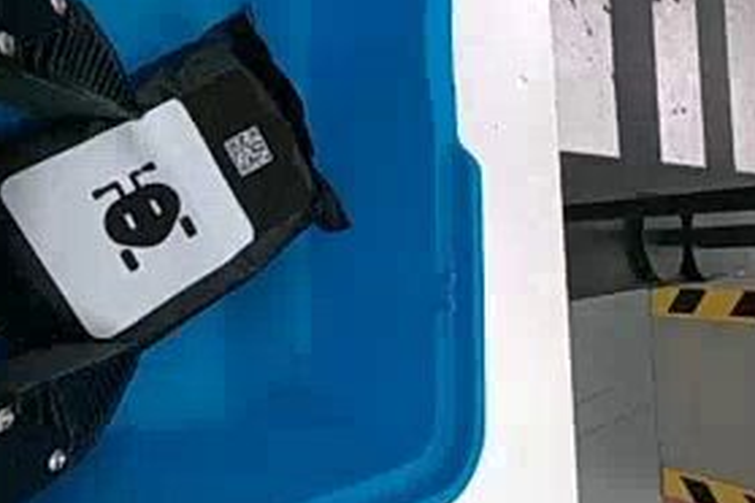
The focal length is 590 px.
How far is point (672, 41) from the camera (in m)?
2.274
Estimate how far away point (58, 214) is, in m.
0.161
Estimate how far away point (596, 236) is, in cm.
186.2
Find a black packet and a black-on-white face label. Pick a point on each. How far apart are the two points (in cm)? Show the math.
Black packet: pixel (215, 85), depth ≈ 19.0 cm
Black-on-white face label: pixel (125, 209), depth ≈ 17.1 cm
Offset in the image plane ≈ 4.7 cm
Depth offset = 19.0 - 17.1 = 1.9 cm
Distance = √(offset in the image plane² + depth offset²) = √(4.7² + 1.9²) = 5.1 cm
